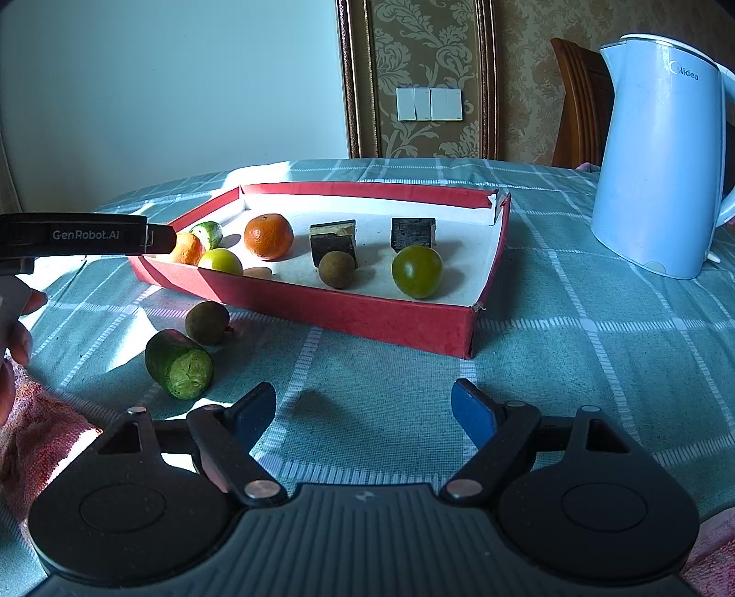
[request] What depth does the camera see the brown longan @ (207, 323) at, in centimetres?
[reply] 19.8 centimetres from the camera.
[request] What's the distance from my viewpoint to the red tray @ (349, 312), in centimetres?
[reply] Roughly 19.0 centimetres.
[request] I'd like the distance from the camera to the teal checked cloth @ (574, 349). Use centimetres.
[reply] Looks like 17.6 centimetres.
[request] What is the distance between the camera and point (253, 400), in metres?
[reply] The depth is 0.109 metres.
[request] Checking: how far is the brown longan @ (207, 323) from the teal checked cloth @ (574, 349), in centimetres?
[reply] It comes to 22.4 centimetres.
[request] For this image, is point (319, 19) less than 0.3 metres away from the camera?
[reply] no
